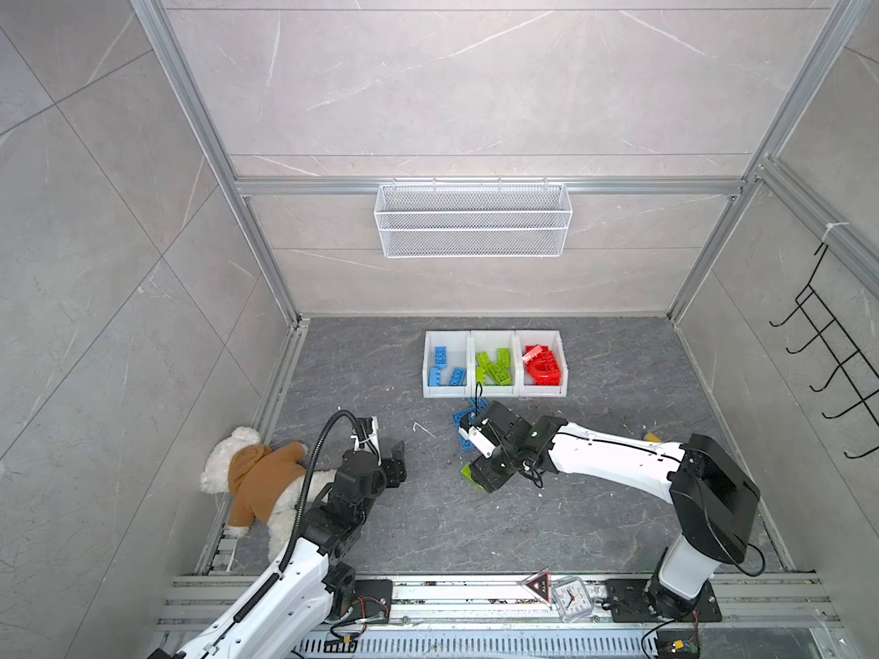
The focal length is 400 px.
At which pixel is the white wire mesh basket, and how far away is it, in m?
(534, 225), 0.900 m
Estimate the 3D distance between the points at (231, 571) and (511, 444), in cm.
61.8
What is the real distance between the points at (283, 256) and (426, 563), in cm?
86.1
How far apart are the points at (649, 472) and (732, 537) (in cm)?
10.4
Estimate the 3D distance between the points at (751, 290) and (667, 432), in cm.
39.4
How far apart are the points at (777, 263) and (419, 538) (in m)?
0.97
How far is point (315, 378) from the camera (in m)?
1.08
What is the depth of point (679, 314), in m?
1.25
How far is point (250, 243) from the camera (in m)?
1.03
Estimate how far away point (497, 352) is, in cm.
113.5
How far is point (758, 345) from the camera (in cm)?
94.3
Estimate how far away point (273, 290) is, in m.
1.15
